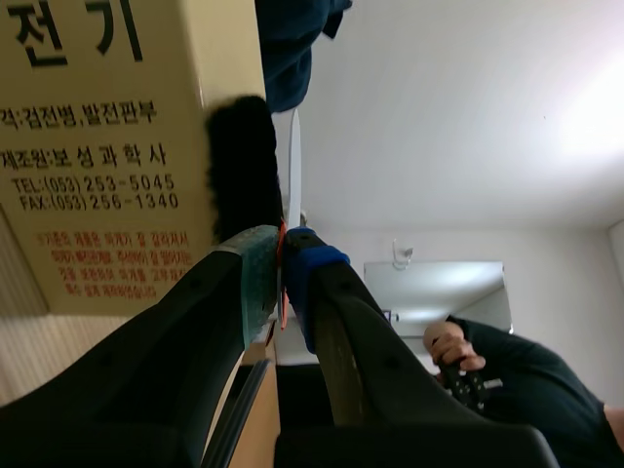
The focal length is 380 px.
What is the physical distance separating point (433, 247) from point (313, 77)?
1459 millimetres

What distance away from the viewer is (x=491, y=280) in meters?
2.41

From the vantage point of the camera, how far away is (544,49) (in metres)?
1.11

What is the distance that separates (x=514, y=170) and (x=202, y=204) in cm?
182.9

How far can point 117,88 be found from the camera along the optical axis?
13.2 centimetres

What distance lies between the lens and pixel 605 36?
106.2cm

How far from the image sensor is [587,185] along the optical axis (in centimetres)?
176.4

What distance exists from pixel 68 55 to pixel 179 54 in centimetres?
3.9

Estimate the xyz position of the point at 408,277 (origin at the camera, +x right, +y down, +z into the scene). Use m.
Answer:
(0.588, 0.300, 2.502)

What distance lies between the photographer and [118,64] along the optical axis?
0.13 m

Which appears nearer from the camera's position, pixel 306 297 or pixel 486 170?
pixel 306 297

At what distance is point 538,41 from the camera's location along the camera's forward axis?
109.2 centimetres

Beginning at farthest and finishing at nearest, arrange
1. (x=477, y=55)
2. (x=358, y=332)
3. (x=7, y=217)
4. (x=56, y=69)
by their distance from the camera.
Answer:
(x=477, y=55), (x=7, y=217), (x=56, y=69), (x=358, y=332)

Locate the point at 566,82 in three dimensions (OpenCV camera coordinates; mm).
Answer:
(805, -483, 1217)

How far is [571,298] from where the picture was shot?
6.927 feet

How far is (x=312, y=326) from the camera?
0.10 m

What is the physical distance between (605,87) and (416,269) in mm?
1447

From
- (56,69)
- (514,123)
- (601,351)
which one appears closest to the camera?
(56,69)

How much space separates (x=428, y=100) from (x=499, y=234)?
1282 mm

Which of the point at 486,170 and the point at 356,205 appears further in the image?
the point at 356,205

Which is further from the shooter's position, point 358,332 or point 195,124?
point 195,124

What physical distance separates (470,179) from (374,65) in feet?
2.77

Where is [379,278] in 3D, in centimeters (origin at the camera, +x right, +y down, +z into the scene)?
(40.8, 31.0, 253.6)
